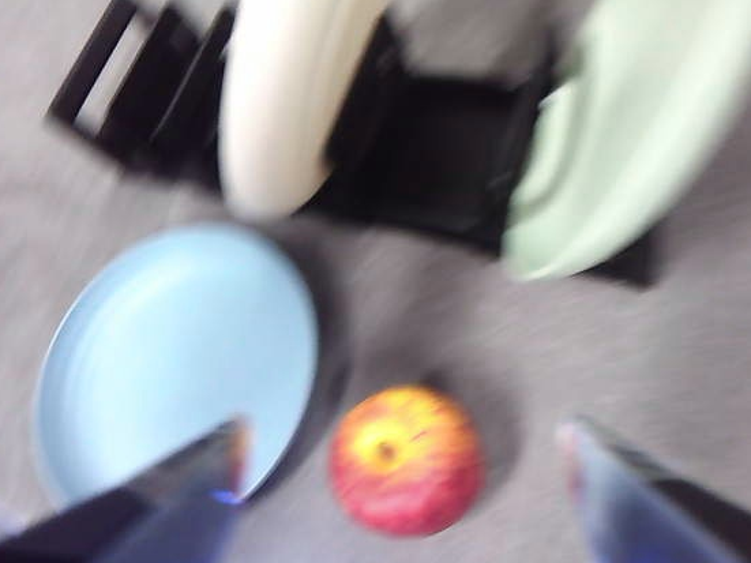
Between the blue plate and the apple, the one closer to the camera is the apple.
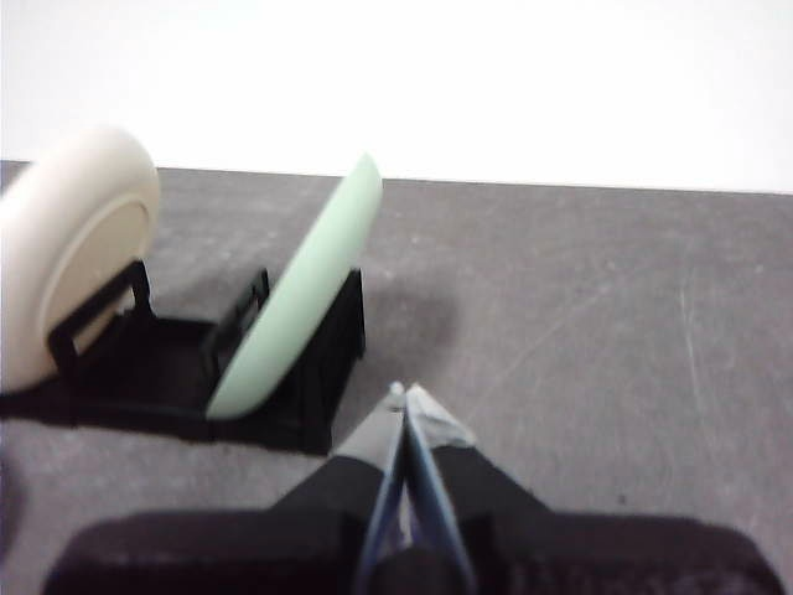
Between the cream-white plate at (74,237) and the green plate at (304,291), the one closer to the camera is the green plate.
